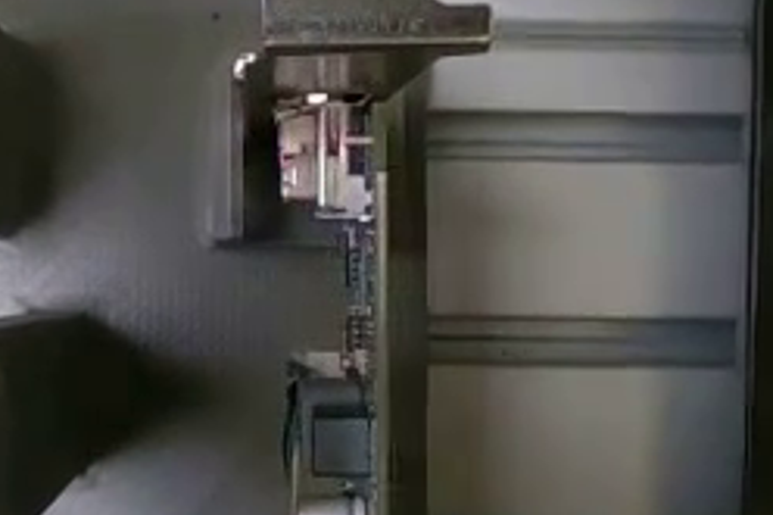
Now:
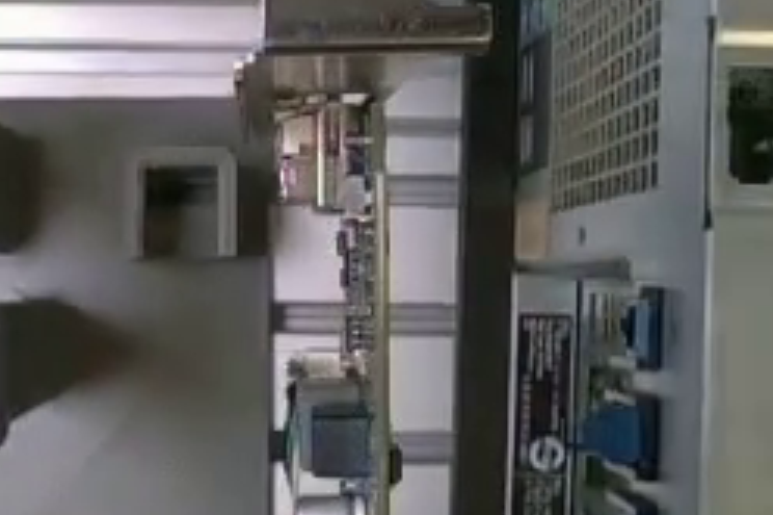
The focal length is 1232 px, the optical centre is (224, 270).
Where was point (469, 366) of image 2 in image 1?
[762, 418]
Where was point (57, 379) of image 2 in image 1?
[89, 440]
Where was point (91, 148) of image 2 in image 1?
[148, 61]
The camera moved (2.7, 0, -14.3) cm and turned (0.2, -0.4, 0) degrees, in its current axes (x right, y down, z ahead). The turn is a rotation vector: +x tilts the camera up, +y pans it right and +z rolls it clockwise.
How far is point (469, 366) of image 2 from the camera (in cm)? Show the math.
Same point in image 1: (762, 418)
Lens distortion: small
With the camera's turn undone = (762, 418) rotated by (-0.2, 0.4, 0) degrees = (773, 423)
Parallax in x = 773 − 469 = 304 px
Pixels from centre = 773 − 224 = 549 px
Depth = (focal length × move right − pixels from centre × move ahead) / parallax = (1232 × 2.7 − 549 × (-14.3)) / 304 = (3326.4 − (-7850.7)) / 304 = 11177.1 / 304 = 36.8 cm
